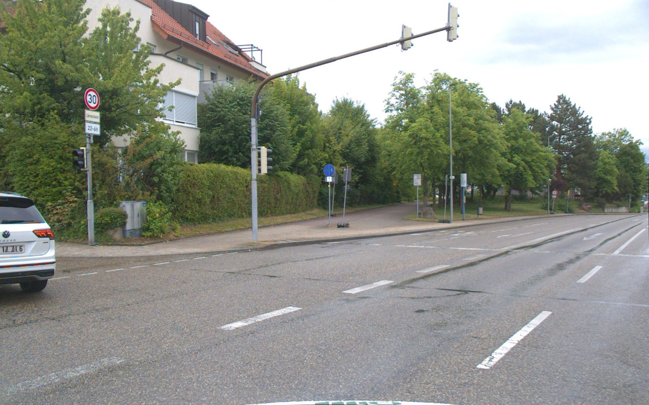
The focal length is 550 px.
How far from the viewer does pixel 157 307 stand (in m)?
8.08

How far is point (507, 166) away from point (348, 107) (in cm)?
1488

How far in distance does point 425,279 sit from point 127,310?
17.7 ft

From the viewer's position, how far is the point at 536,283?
9780 millimetres

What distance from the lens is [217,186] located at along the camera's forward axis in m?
22.7

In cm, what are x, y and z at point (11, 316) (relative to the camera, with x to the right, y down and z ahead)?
(-434, 152, 745)

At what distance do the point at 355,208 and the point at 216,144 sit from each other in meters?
22.3

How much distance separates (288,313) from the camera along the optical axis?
288 inches

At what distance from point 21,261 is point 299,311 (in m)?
4.17

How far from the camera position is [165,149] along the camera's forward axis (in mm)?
18745

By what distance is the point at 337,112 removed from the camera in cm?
4831

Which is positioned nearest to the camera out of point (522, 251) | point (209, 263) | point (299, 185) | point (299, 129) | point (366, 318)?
point (366, 318)

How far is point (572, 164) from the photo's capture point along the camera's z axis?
2890 inches

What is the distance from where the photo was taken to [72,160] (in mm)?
17180

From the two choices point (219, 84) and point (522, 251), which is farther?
point (219, 84)

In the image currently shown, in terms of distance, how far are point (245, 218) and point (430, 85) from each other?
58.6ft

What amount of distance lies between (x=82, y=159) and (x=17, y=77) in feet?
13.8

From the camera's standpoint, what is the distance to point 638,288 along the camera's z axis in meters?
9.24

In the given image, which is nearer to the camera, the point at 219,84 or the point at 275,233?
the point at 275,233

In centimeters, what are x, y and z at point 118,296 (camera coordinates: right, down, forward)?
(-346, 152, 896)

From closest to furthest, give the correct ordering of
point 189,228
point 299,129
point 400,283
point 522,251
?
point 400,283
point 522,251
point 189,228
point 299,129

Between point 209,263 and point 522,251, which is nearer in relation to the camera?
point 209,263

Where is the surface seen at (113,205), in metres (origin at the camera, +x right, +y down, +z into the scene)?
(-6.82, 0.20, 17.22)
